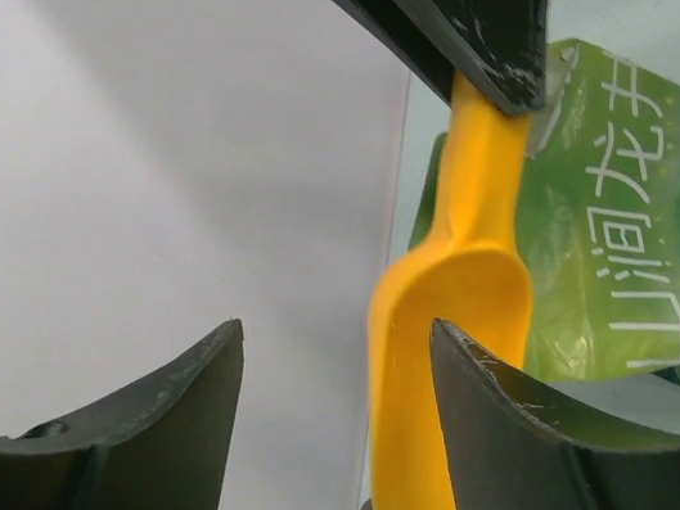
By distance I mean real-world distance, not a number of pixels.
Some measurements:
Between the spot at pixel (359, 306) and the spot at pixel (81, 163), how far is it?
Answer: 39.3 centimetres
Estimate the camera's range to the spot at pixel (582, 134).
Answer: 27.1 centimetres
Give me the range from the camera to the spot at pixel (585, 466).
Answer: 6.0 centimetres
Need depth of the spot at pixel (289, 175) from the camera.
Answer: 67.1 centimetres
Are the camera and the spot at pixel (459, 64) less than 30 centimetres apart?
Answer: yep
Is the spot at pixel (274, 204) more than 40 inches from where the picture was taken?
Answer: nope
